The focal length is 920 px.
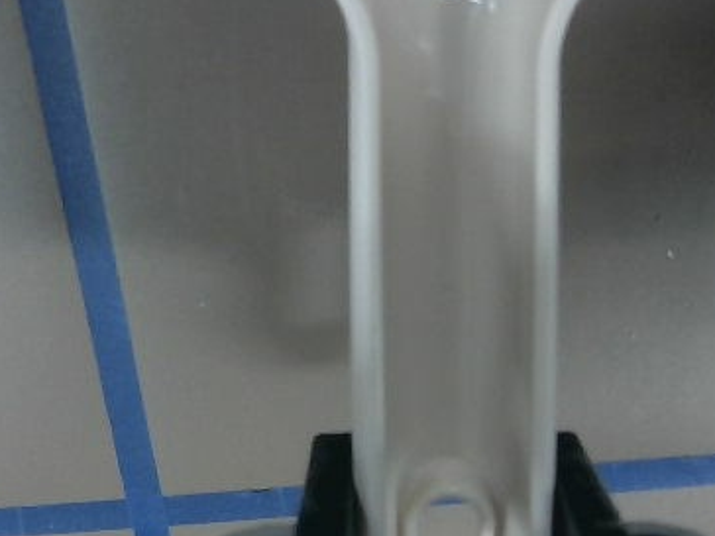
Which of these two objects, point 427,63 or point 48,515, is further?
point 48,515

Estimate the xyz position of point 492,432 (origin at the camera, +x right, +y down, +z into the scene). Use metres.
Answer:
(0.023, 0.029, 0.159)

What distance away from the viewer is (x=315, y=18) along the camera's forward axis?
20.3 centimetres

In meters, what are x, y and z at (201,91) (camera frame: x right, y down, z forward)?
(-0.035, -0.040, 0.209)

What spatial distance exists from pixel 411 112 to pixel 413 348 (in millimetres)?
41

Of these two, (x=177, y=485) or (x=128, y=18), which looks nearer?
(x=128, y=18)

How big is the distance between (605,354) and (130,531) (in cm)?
13.6

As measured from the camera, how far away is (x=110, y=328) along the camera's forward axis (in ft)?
0.755

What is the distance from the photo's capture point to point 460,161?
16.0cm

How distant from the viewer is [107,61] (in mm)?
206

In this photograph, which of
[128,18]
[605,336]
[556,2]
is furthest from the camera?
[605,336]

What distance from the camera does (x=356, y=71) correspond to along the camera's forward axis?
0.485ft

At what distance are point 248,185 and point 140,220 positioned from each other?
0.090 feet

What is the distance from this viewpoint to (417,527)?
0.509 ft

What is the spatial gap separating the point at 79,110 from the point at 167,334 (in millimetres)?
58

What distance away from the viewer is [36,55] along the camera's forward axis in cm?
20.6

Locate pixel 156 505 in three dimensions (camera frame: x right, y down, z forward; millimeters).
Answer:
(-54, 64, 249)

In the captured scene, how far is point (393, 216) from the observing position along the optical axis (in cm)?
15.8

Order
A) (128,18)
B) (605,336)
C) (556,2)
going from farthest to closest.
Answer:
1. (605,336)
2. (128,18)
3. (556,2)

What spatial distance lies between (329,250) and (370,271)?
0.071 meters

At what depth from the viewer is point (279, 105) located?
0.210 meters

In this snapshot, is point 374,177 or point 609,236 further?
point 609,236

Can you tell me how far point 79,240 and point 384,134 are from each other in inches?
3.85
